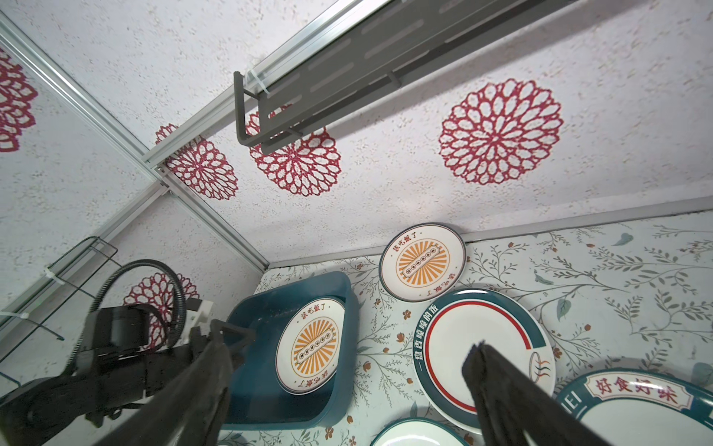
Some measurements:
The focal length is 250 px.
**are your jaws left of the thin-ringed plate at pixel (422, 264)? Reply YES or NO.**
YES

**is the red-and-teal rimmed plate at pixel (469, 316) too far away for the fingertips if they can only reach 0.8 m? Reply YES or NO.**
NO

